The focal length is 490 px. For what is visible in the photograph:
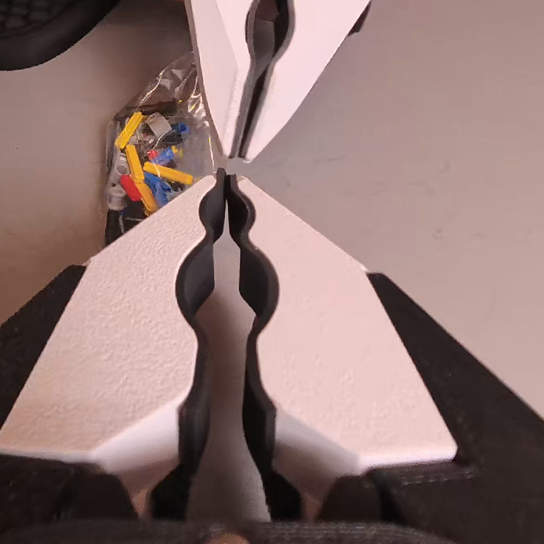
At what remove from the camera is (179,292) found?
0.297 ft

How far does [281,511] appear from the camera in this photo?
156 millimetres

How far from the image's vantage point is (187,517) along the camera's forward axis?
0.159 metres

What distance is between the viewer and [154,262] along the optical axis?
0.313 ft

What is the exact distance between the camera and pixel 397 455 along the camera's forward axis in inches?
2.68

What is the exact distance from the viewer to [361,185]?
0.211 metres

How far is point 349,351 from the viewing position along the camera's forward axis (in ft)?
0.266

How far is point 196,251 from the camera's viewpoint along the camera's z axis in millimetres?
100

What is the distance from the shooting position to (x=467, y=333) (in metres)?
0.175
